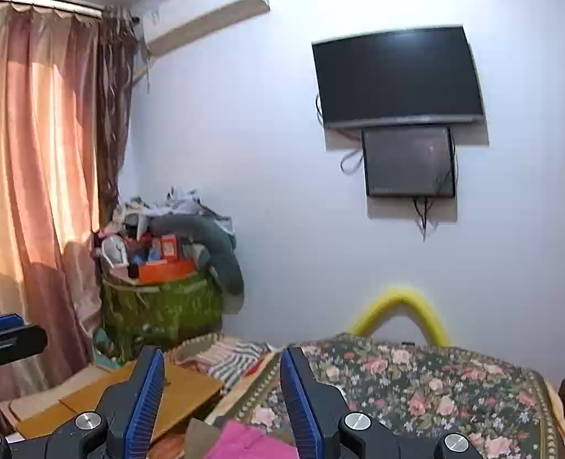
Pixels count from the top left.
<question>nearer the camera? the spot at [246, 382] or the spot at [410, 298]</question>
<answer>spot at [246, 382]</answer>
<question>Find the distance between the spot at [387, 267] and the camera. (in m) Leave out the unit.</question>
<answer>1.53</answer>
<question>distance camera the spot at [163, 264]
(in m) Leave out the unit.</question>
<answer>1.57</answer>
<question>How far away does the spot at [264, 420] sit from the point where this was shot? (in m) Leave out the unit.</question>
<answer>0.65</answer>
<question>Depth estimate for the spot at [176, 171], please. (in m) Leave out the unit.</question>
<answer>2.03</answer>
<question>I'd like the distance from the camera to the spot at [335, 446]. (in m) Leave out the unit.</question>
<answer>0.07</answer>
